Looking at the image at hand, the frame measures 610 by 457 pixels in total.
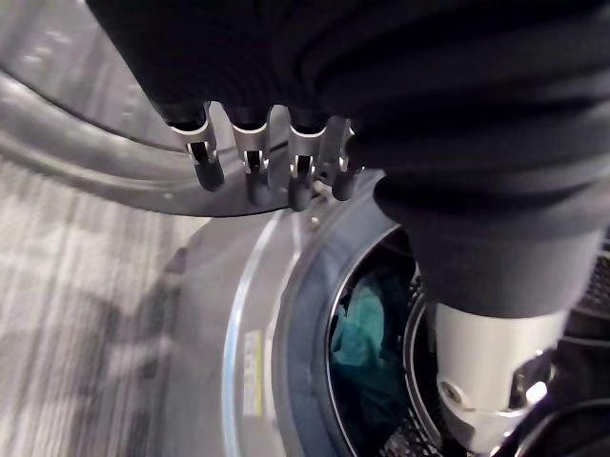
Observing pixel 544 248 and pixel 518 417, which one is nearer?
pixel 544 248

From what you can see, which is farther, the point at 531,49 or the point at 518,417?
the point at 518,417

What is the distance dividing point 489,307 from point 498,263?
0.015m

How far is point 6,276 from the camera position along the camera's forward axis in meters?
0.369

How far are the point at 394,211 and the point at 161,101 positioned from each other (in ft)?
0.256

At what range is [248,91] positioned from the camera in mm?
78

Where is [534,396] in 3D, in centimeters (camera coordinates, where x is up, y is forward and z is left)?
(-4.9, 9.0, -6.9)

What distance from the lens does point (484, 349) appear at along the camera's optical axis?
3.04 inches

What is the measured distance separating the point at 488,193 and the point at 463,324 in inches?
1.59

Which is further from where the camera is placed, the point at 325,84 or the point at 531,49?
the point at 325,84

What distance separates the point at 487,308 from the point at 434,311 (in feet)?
0.063

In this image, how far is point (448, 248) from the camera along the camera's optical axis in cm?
6.5

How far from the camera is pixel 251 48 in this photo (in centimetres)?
6.2

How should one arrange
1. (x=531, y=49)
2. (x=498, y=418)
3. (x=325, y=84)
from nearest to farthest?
(x=531, y=49)
(x=325, y=84)
(x=498, y=418)

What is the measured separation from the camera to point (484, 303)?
0.070 meters

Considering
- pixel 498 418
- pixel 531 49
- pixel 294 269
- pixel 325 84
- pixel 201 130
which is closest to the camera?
pixel 531 49

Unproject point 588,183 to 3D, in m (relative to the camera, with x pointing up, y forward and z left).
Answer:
(0.010, 0.050, -0.049)

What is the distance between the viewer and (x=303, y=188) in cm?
17.7

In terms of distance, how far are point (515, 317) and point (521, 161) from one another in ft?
0.132

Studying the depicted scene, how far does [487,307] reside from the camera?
0.230ft

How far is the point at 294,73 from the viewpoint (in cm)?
6.6

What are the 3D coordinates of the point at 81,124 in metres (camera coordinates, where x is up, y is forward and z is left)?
(0.086, 0.217, 0.174)
